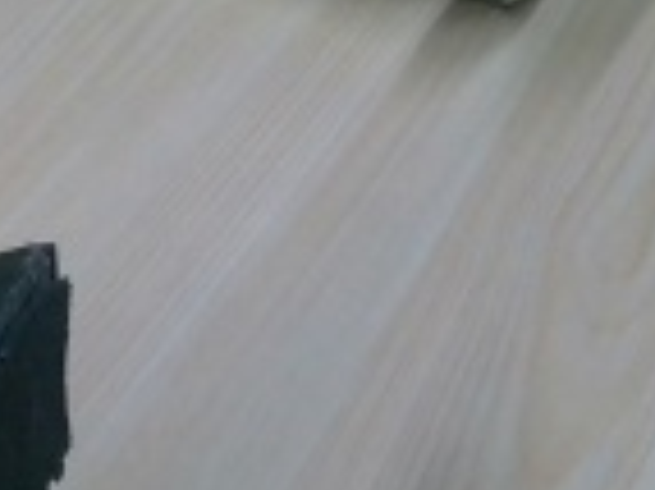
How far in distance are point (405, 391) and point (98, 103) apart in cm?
10.1

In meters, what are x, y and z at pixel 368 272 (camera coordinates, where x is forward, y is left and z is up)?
(0.203, -0.008, -0.006)

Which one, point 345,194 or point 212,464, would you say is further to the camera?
point 345,194

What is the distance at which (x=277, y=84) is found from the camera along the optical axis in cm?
23.8

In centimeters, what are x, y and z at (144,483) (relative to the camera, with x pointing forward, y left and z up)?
(17.0, 3.2, -4.1)

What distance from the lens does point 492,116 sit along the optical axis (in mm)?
234

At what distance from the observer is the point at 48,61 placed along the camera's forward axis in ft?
0.781

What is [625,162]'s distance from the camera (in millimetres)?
227

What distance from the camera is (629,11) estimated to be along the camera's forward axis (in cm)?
26.3

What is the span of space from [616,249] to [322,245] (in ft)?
0.201

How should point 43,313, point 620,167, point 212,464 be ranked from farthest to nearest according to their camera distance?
1. point 620,167
2. point 212,464
3. point 43,313

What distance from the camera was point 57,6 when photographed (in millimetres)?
251

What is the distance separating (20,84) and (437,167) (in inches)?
3.92

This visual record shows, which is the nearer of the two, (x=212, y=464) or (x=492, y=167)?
(x=212, y=464)

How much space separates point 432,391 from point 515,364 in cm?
1.8

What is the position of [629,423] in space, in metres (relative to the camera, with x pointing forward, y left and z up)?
(0.184, -0.055, -0.033)

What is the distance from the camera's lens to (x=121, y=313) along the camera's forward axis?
0.193m

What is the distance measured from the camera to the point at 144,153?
0.221 m

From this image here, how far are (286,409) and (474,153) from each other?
7.9 cm

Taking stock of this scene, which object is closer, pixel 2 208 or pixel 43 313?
pixel 43 313

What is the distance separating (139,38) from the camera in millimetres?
245

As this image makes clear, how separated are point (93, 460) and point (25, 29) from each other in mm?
122

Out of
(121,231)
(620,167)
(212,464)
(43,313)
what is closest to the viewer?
(43,313)
